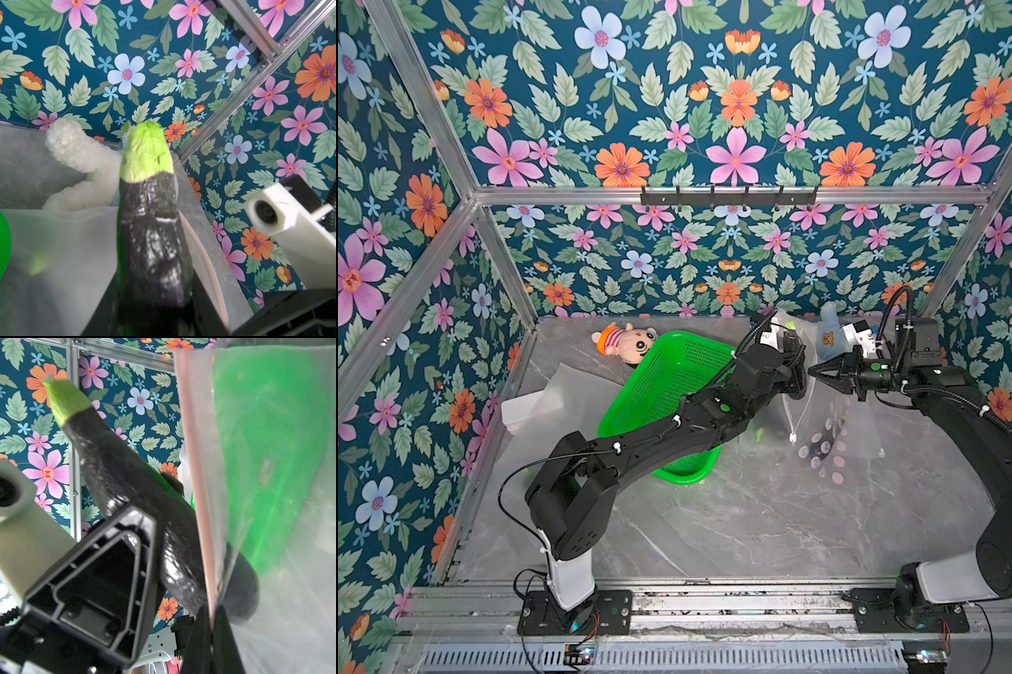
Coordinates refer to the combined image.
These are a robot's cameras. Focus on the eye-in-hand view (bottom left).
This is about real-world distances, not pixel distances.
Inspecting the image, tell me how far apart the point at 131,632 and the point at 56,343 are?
32.46 inches

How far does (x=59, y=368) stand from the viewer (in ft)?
2.370

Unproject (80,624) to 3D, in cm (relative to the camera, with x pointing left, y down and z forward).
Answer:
(4.2, 5.5, 12.0)

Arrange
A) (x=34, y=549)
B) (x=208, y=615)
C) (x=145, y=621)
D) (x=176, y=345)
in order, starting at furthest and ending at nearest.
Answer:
(x=176, y=345) > (x=34, y=549) > (x=145, y=621) > (x=208, y=615)

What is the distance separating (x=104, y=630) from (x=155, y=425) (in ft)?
2.596

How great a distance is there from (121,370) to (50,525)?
0.755m

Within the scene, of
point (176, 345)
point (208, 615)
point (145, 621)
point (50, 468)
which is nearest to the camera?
point (208, 615)

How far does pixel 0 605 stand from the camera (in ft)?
2.625

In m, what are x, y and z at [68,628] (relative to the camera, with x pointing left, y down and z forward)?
(0.048, 0.056, 0.120)

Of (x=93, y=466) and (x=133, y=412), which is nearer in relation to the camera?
(x=93, y=466)

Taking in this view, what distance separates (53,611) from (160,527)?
69 millimetres

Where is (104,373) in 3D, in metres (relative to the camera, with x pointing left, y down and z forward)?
(0.208, -0.419, 0.760)

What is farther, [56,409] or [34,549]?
[34,549]

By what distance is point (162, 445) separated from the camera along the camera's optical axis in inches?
33.57

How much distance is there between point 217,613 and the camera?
0.081 meters

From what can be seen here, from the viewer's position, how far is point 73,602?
0.401 feet

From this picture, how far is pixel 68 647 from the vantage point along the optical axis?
12.9 centimetres

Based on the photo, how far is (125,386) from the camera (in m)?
0.783

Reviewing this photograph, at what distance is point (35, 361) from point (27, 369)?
3.4cm

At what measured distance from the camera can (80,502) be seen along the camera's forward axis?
809mm

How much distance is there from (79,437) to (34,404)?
76.9cm

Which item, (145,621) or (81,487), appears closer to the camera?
(145,621)

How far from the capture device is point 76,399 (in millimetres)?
106
